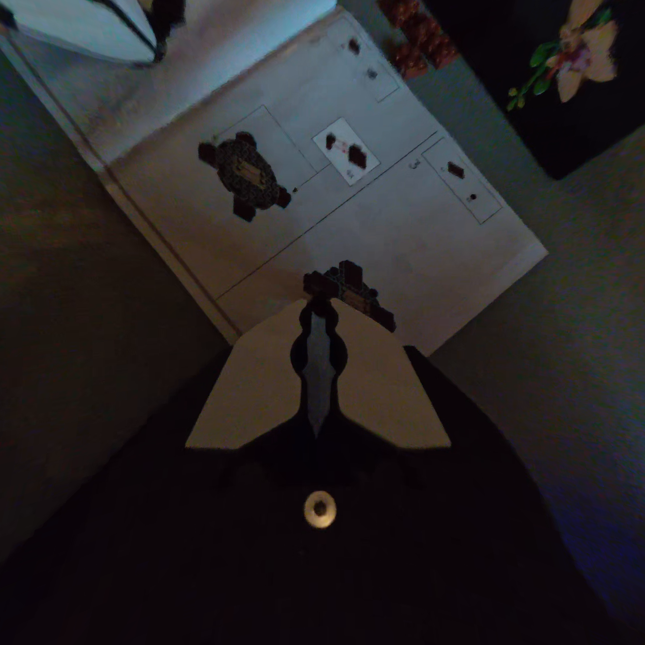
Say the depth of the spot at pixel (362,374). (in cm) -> Roughly 8.3 cm
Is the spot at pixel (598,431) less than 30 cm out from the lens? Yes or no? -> Yes
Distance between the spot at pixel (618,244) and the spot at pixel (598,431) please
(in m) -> Roughly 0.110 m
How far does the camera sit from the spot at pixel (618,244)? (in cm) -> Roughly 16.1 cm
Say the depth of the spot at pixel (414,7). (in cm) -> Roughly 16.2 cm
